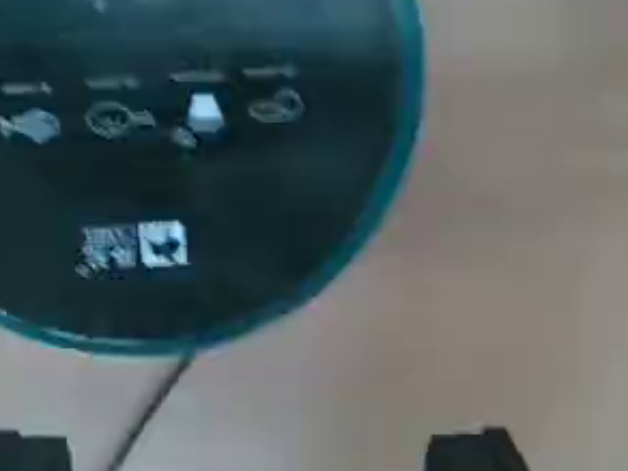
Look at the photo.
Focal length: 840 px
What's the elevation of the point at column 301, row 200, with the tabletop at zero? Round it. ~26 centimeters
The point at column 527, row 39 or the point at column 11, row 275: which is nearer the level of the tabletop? The point at column 527, row 39
